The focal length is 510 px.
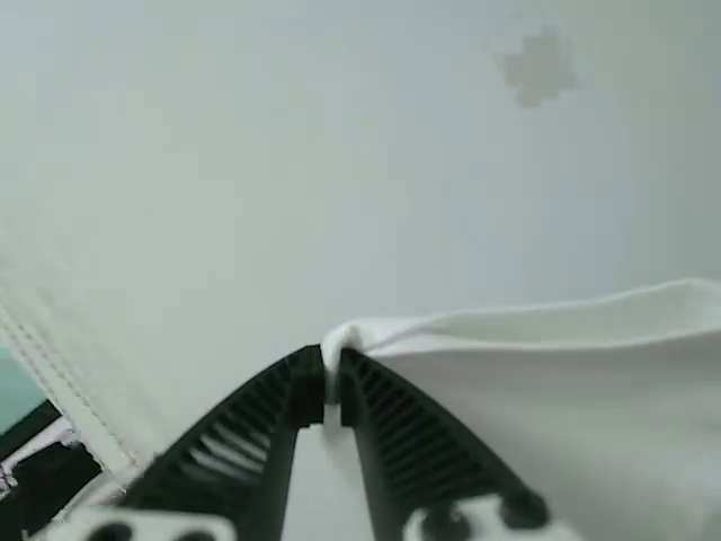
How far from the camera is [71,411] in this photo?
1.696ft

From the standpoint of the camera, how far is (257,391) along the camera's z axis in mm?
109

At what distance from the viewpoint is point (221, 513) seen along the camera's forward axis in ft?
0.256

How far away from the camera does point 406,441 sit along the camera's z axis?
0.096 meters

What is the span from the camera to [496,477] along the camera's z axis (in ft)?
0.276

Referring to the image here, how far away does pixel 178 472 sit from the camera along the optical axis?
8.6cm

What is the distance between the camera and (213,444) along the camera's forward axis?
0.093 meters

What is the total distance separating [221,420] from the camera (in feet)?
0.323
